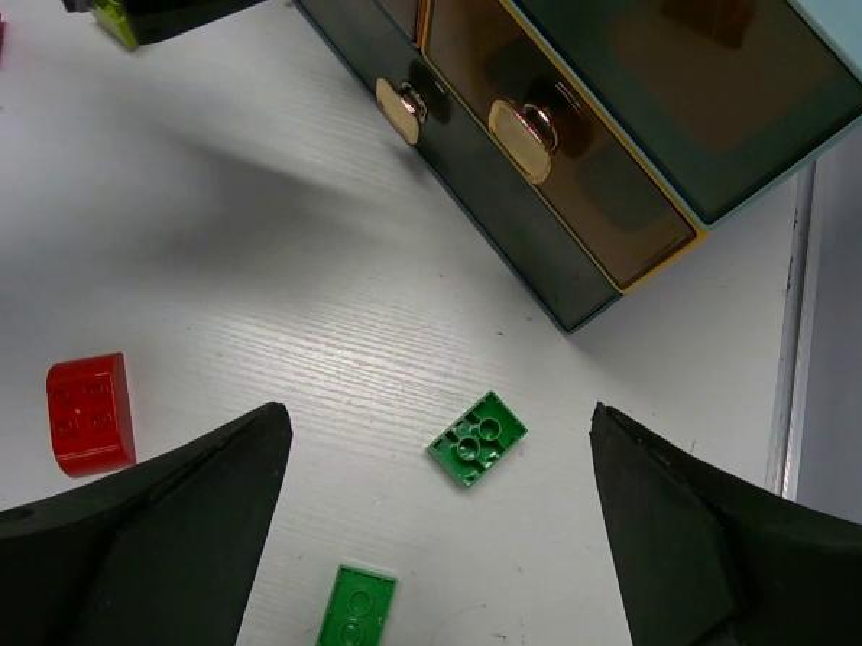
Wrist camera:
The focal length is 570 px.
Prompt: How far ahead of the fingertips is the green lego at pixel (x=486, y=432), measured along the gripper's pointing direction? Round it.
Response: Something like 9 cm.

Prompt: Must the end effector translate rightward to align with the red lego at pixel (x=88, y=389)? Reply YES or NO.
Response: NO

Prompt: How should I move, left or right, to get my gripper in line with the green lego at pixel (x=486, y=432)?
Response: Right, no doubt.

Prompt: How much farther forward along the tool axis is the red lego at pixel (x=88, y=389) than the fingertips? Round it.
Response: 9 cm from the fingertips.

